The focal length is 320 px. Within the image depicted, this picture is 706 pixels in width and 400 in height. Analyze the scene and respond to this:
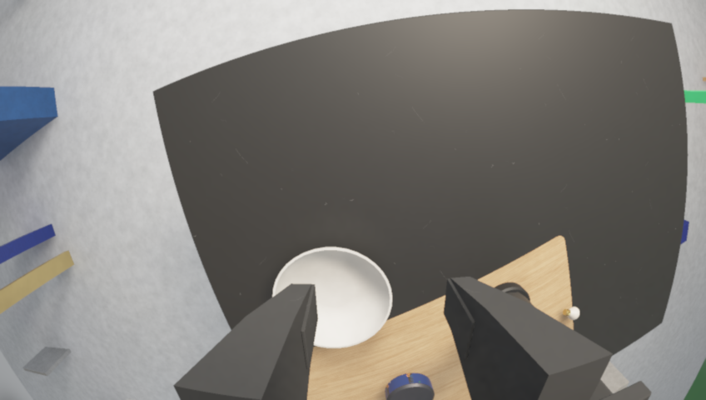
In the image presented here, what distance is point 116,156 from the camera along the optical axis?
127.6 centimetres

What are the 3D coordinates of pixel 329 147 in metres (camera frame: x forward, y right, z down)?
(0.395, -0.030, -0.066)

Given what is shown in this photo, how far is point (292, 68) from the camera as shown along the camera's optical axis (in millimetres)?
370

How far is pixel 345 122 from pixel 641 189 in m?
0.565

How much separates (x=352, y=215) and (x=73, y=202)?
1853mm

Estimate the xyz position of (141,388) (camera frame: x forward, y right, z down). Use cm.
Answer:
(165.1, -155.4, 138.3)

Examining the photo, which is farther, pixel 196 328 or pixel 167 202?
pixel 196 328

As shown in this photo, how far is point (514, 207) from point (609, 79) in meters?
0.288

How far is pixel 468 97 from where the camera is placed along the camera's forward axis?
1.259 feet

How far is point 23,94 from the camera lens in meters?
0.923

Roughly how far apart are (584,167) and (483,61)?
0.239 metres

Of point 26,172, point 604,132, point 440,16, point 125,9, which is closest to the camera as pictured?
point 440,16

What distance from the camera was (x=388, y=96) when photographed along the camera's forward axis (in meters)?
0.382

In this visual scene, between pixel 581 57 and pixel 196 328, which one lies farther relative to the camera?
pixel 196 328

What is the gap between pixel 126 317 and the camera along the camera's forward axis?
149.8 centimetres

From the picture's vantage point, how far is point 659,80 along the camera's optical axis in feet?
1.221

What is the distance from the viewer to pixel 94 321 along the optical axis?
151.1cm
